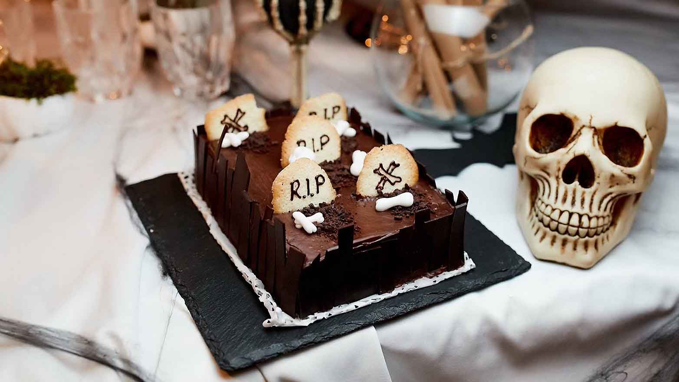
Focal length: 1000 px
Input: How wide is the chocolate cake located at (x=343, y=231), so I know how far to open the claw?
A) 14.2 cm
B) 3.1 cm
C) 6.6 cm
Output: A) 14.2 cm
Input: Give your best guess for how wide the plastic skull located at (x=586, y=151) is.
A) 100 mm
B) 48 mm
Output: A) 100 mm
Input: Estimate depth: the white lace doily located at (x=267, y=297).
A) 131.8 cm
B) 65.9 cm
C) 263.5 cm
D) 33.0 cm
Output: B) 65.9 cm
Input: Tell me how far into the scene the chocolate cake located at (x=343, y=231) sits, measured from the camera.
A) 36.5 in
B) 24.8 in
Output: B) 24.8 in
